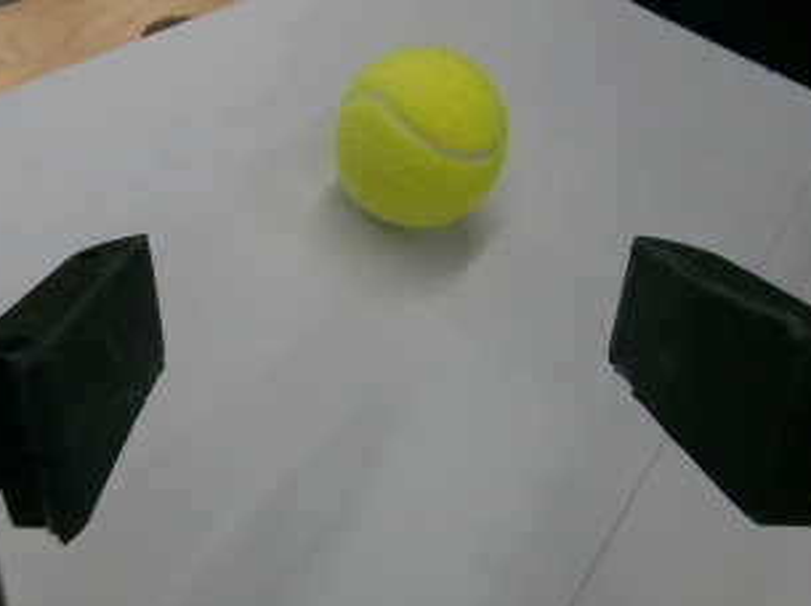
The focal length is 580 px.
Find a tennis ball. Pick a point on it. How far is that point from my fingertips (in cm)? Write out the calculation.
Where the fingertips would meet: pixel (376, 294), depth ≈ 10.8 cm
Tennis ball: pixel (424, 118), depth ≈ 19.1 cm
Forward = object depth - fingertip depth = 19.1 - 10.8 = 8.3 cm
Right of the fingertips ≈ 2.0 cm
Down from the fingertips ≈ -6.2 cm
Distance = √(forward² + right² + down²) = √(8.3² + 2.0² + (-6.2)²) = 10.6 cm
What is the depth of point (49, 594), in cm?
14.9
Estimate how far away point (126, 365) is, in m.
0.089
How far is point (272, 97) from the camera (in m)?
0.282
